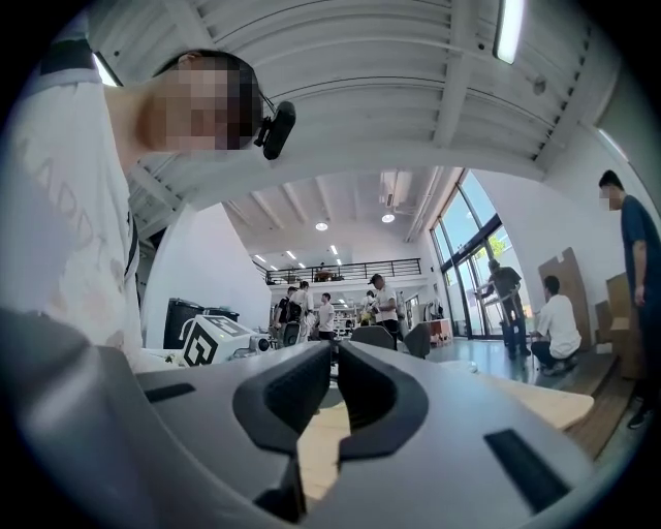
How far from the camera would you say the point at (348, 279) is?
The depth is 6.49 meters.
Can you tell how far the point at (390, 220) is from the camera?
6.22 meters, roughly.
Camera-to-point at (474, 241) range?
3.20 meters or so.
